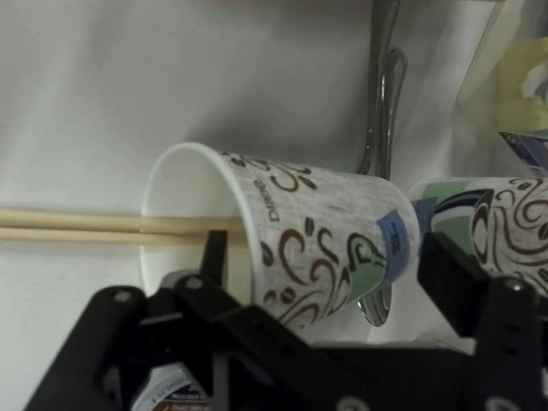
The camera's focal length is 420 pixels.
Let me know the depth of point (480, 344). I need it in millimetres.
90 millimetres
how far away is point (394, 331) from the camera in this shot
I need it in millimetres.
309 millimetres
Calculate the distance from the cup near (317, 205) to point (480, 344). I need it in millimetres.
78 millimetres
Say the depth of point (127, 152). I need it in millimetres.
183 millimetres
